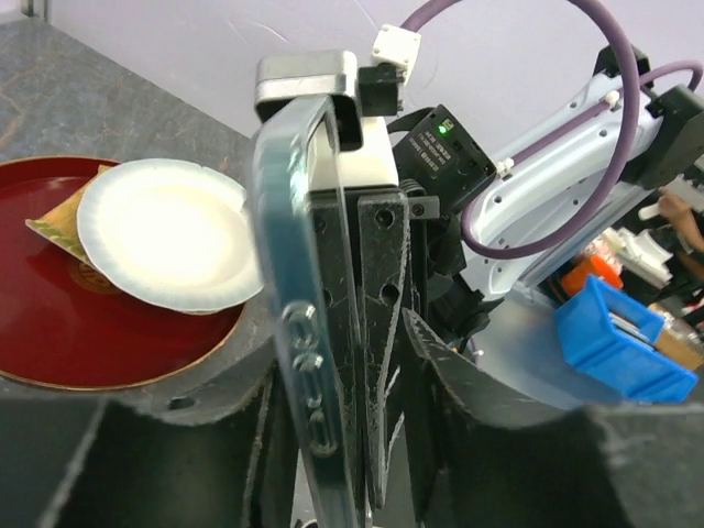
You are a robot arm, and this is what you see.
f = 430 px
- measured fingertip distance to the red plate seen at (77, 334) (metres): 0.365
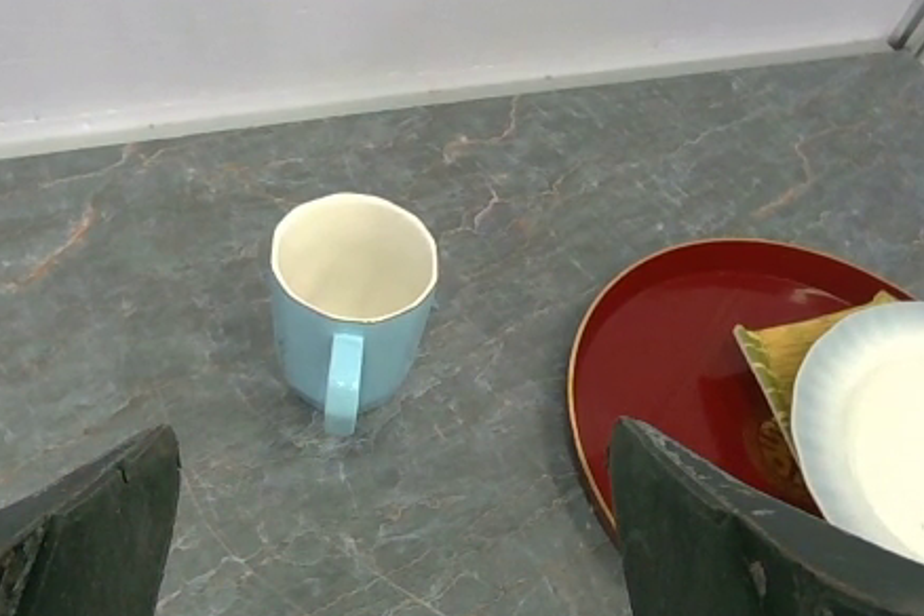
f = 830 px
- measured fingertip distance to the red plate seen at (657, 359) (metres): 0.412
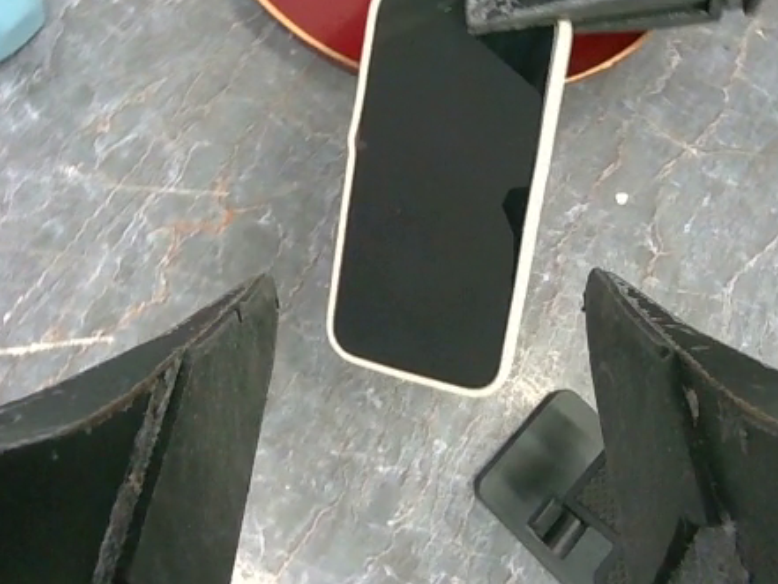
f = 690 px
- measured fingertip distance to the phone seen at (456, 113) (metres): 0.112
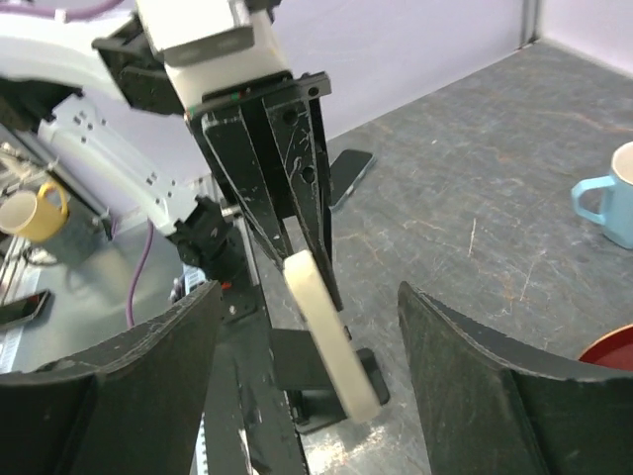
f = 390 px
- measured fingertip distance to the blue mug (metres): 0.449
